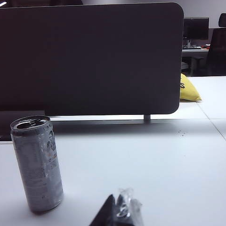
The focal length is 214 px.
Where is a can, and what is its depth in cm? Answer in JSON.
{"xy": [36, 163], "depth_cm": 30.3}
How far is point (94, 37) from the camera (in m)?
0.60
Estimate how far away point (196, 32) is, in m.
2.99
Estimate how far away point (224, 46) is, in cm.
234.3
